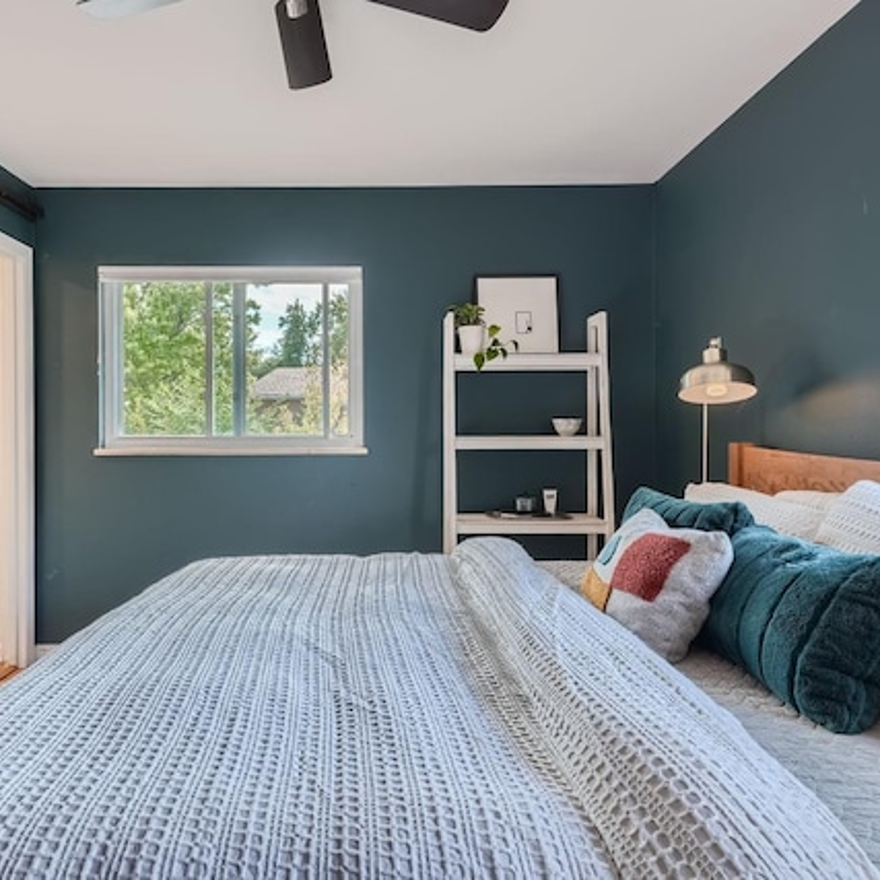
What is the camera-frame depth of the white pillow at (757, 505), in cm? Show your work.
Edges: (683, 494), (820, 524)
Actual size across the view ≈ 34.1 cm
Size in pixels = √((820 - 683)² + (524 - 494)²) = 140 px
Focal length ≈ 670 px
Distance from the camera = focal length · actual size / size in pixels = 670 · 34.1 / 140 = 163.2 cm
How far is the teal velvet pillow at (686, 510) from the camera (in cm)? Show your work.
Edges: (626, 503), (755, 521)
Actual size across the view ≈ 30.9 cm
Size in pixels = √((755 - 626)² + (521 - 503)²) = 130 px
Distance from the camera = focal length · actual size / size in pixels = 670 · 30.9 / 130 = 159.3 cm
